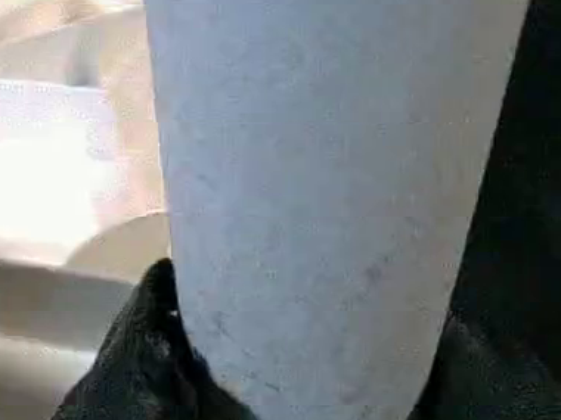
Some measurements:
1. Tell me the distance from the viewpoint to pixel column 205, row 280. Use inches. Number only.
2.5
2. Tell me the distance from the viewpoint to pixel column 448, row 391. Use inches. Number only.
2.9
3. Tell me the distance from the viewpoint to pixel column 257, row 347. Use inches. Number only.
2.5
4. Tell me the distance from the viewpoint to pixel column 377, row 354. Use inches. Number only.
2.6
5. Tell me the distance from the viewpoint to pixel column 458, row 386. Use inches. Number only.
2.8
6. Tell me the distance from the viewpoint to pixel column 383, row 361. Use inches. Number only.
2.6
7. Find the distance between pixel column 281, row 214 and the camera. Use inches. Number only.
2.2
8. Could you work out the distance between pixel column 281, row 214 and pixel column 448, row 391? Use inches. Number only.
1.4
